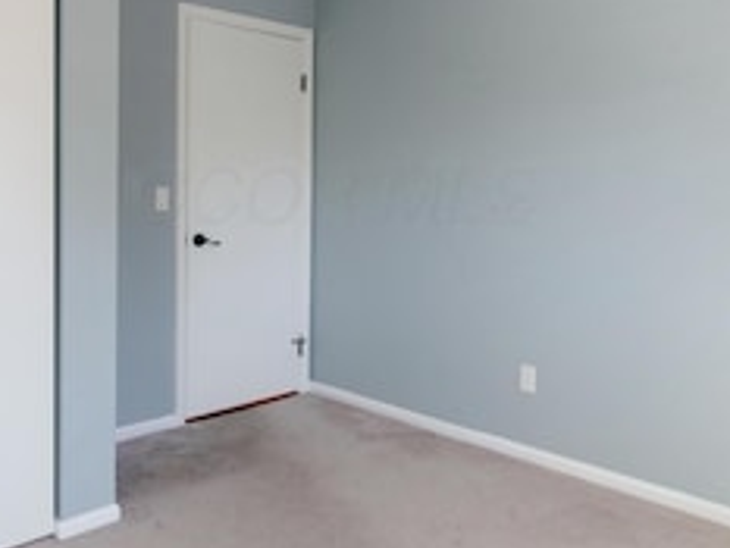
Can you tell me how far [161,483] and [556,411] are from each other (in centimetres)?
169

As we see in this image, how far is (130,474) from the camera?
3.08 metres

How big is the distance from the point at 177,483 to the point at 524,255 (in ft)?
5.84

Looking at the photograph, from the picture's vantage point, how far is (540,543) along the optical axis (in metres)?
2.62

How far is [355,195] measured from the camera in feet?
12.9

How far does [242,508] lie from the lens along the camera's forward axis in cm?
279

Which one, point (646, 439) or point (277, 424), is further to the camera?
point (277, 424)

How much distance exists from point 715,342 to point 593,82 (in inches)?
44.1

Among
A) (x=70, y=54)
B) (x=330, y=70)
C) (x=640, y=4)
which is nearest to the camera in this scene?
(x=70, y=54)

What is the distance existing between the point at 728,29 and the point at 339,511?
7.50 feet

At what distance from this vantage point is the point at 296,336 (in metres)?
4.19

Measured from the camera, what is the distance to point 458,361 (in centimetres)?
355

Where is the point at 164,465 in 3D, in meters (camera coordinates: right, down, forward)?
(-0.89, 0.80, 3.19)

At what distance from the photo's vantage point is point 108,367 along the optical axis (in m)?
2.59

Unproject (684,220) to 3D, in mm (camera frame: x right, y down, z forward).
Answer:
(1206, -225, 2771)

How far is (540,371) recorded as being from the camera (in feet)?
10.7

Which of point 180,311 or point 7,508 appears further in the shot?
point 180,311

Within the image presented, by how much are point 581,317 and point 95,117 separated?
2.11 metres

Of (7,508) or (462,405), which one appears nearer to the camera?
(7,508)

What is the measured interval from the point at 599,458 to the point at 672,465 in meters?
0.29

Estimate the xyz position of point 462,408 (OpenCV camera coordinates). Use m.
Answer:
(0.45, 0.62, 3.57)

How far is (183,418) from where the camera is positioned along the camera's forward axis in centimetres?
372

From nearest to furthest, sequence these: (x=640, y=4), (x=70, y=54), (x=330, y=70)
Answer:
1. (x=70, y=54)
2. (x=640, y=4)
3. (x=330, y=70)
